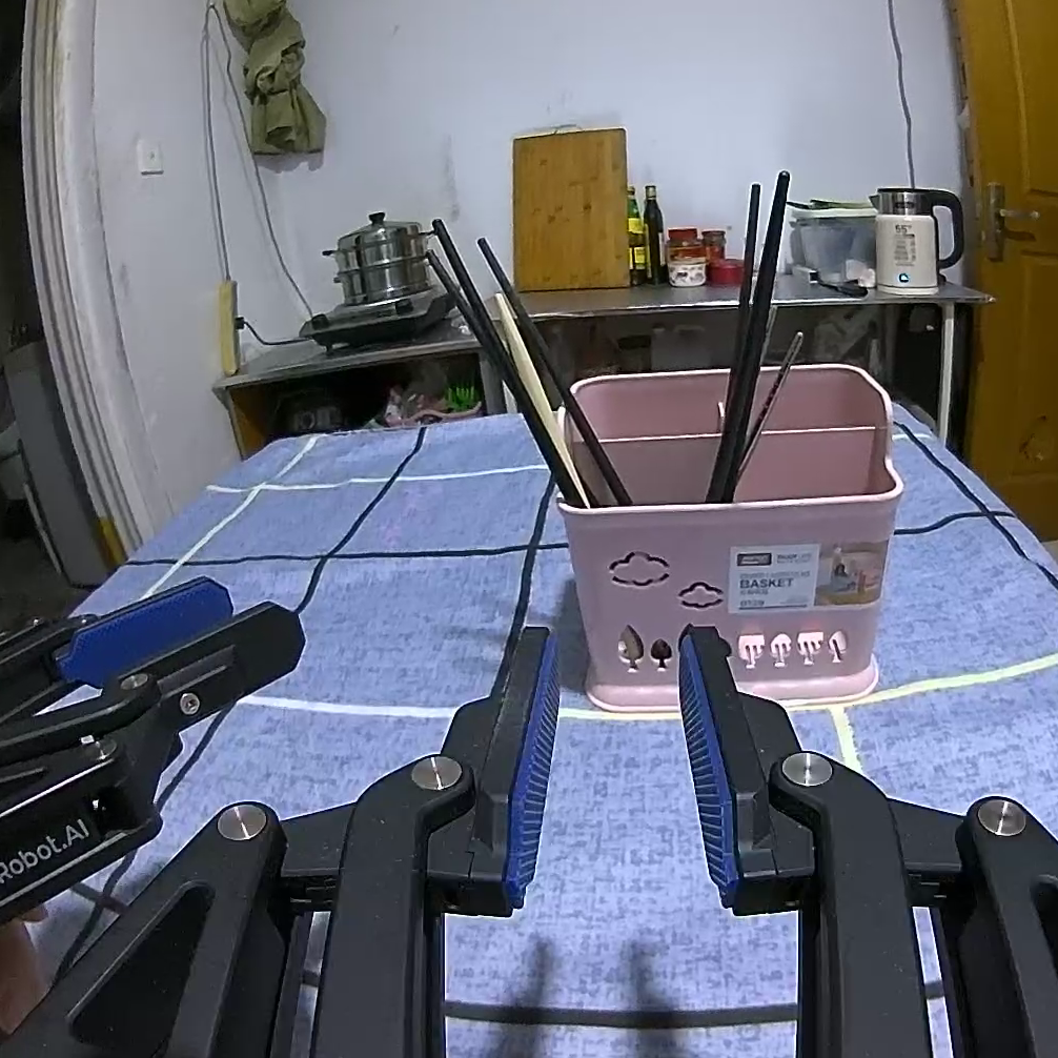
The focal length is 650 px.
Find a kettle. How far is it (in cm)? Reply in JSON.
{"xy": [908, 235], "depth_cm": 119.3}
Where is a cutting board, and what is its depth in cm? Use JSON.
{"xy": [568, 177], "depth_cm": 156.1}
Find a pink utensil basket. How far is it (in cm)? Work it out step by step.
Position in the image: (785, 567)
Edges: (568, 545), (892, 531)
Size in the image = √((892 - 568)² + (545 - 531)²) = 324 px
Physical size ≈ 13.7 cm
Depth = focal length · physical size / size in the image = 650 · 13.7 / 324 = 27.5 cm
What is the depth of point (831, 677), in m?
0.29
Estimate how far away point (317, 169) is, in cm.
159.4
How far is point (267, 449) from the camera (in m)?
0.72
